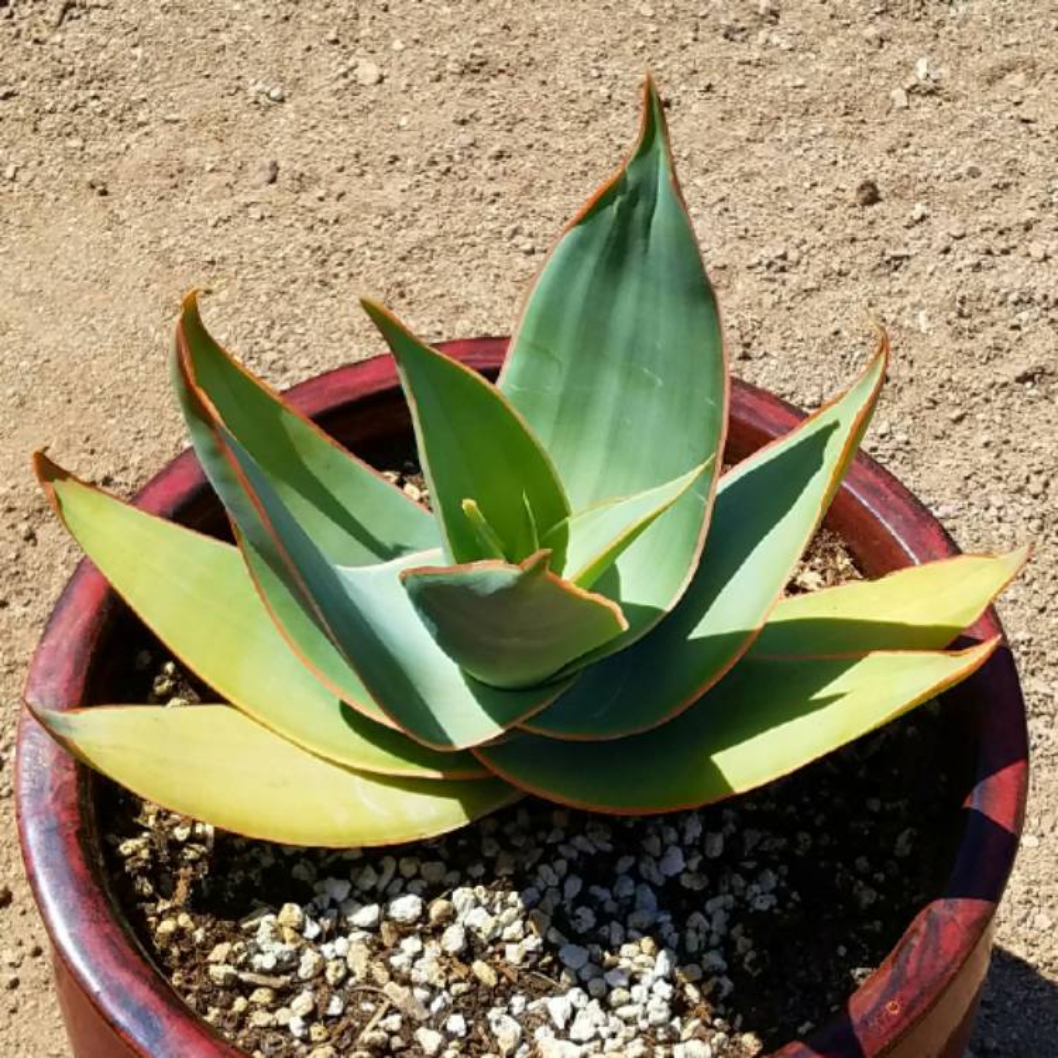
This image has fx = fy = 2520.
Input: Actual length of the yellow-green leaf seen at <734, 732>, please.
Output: 0.169 m
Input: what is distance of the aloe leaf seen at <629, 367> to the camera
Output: 0.880 m
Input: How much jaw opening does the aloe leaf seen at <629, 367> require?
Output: 0.076 m
